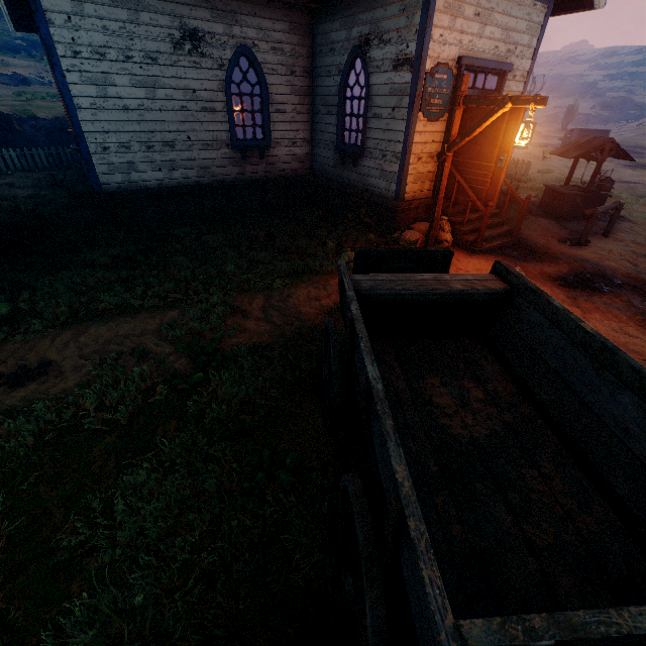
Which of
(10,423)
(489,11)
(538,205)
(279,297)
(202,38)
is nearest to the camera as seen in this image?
(10,423)

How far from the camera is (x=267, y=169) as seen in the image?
9.66 m

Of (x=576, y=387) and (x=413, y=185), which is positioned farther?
(x=413, y=185)

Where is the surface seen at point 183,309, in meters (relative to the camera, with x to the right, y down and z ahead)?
(-2.31, -0.22, 5.33)

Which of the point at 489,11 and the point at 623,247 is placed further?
the point at 623,247

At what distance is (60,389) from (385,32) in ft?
28.5

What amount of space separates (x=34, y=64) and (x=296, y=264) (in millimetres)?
34150

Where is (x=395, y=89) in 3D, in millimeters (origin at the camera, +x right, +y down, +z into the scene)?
(1560, -5050, 6980)

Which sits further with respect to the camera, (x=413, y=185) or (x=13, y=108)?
(x=13, y=108)

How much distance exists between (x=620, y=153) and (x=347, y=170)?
8275mm

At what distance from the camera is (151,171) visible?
8078 millimetres

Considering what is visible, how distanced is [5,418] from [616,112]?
77655 mm

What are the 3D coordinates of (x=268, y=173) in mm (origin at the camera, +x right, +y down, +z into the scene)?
(-1630, -4525, 9750)

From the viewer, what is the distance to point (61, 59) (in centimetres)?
638

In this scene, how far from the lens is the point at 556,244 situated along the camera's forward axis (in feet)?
27.9

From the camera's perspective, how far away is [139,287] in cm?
589

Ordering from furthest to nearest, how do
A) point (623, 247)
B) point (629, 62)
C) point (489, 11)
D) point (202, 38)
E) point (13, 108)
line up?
point (629, 62)
point (13, 108)
point (623, 247)
point (202, 38)
point (489, 11)

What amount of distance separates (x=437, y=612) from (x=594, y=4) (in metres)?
11.8

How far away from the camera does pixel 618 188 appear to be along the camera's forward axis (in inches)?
603

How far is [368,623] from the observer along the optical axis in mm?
1360

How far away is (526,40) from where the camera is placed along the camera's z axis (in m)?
7.61

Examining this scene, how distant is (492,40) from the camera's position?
707 centimetres

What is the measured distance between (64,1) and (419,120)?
23.6 feet
